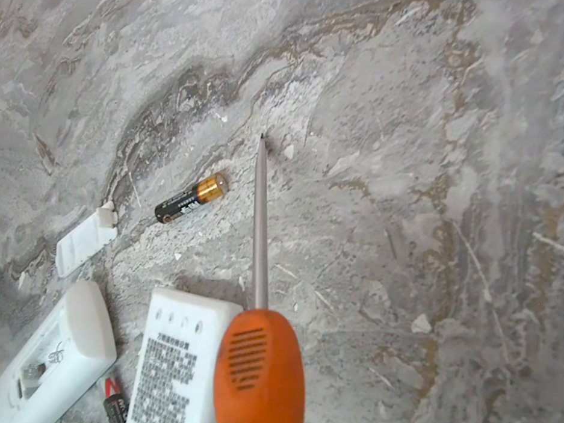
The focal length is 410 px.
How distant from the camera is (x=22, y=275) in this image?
290mm

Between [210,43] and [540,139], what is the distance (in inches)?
6.56

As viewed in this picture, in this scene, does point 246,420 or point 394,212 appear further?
point 394,212

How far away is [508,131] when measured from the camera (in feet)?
0.447

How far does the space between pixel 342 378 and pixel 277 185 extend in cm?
8.0

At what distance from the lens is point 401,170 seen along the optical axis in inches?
5.98

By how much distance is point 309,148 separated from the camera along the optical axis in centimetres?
17.6

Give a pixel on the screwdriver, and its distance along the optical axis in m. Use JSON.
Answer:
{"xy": [255, 387], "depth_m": 0.082}

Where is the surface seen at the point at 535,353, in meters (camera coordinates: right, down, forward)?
(0.071, 0.038, 0.118)

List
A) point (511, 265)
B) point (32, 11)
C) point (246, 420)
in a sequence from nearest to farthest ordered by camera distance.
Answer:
point (246, 420) → point (511, 265) → point (32, 11)

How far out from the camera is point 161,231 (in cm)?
21.6

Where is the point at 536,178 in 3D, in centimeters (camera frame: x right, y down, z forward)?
(7.6, -0.9, 12.9)

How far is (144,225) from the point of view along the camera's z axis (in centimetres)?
22.6

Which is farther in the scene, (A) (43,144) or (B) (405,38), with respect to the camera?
(A) (43,144)

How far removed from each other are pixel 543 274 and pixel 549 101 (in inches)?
1.96

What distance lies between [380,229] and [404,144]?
0.031 meters

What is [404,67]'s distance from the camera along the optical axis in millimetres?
161

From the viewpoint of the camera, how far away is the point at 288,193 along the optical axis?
17.6cm
